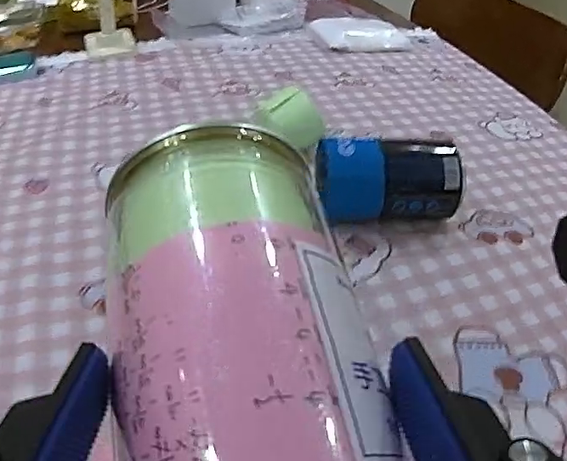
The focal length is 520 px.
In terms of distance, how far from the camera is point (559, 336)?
33.6 centimetres

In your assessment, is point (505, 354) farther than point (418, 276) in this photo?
No

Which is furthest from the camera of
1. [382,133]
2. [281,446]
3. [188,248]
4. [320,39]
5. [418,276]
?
[320,39]

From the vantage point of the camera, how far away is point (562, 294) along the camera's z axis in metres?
0.37

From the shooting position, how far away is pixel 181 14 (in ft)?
2.72

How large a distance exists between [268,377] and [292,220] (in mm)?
44

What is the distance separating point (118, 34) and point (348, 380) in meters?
0.75

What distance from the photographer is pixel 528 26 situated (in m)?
0.82

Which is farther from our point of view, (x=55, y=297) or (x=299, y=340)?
(x=55, y=297)

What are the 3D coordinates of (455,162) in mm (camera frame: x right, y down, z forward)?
(135, -52, 392)

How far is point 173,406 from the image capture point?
98mm

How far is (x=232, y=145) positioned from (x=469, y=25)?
0.96 metres

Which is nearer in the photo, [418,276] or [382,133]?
[418,276]

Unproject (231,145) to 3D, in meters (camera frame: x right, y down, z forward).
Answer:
(-0.014, -0.024, 0.143)

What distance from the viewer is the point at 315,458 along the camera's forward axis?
0.296 ft

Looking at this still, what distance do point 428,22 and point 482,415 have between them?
3.553 feet

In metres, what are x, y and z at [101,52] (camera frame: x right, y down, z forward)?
(-0.264, -0.261, 0.703)

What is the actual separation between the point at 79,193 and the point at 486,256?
0.35 metres

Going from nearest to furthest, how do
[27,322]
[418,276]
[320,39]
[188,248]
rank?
[188,248] → [27,322] → [418,276] → [320,39]

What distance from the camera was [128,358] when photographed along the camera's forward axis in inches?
4.39

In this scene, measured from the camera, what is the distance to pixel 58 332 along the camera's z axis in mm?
315

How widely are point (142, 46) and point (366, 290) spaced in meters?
0.55

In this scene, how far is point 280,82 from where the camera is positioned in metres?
0.64
